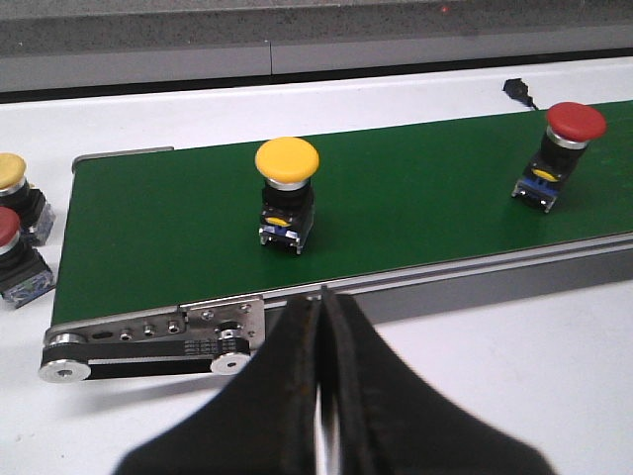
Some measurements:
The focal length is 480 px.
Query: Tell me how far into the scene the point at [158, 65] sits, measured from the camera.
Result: approx. 54.5 cm
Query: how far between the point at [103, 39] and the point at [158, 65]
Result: approx. 6.1 cm
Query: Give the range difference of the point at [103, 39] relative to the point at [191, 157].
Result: approx. 11.0 cm
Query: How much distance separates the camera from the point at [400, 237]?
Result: approx. 34.8 cm
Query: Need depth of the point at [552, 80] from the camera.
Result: approx. 61.4 cm
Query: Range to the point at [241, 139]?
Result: approx. 51.7 cm
